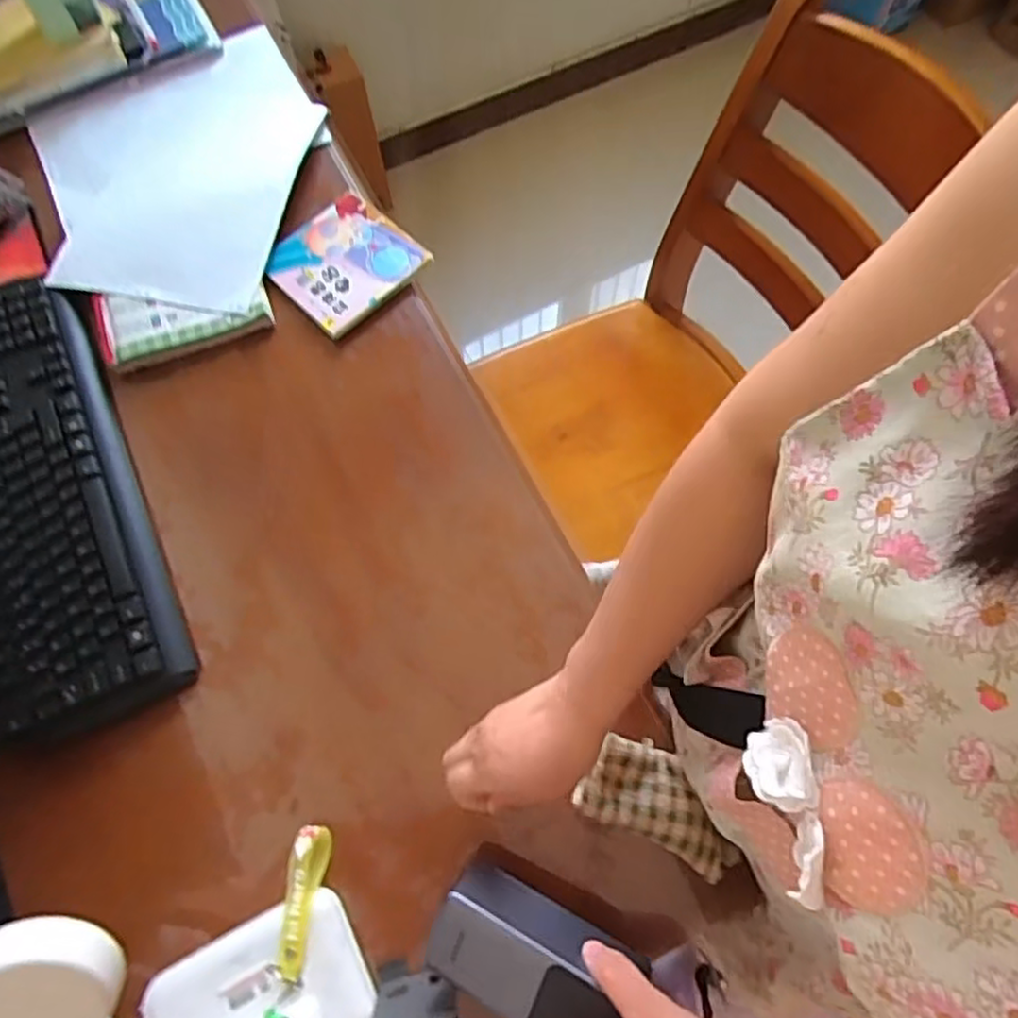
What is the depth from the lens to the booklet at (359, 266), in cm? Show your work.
Opposite edges: (299, 308), (389, 218)
True span across the view ≈ 12.9 cm
Span in pixels = √((389 − 299)² + (308 − 218)²) = 127 px
Focal length ≈ 670 px
Distance from the camera = focal length × true span / span in pixels = 670 × 12.9 / 127 = 68.1 cm
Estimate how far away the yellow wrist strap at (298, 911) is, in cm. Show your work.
Opposite edges: (320, 824), (282, 980)
True span across the view ≈ 11.1 cm
Span in pixels = √((320 − 282)² + (980 − 824)²) = 161 px
Distance from the camera = focal length × true span / span in pixels = 670 × 11.1 / 161 = 46.2 cm
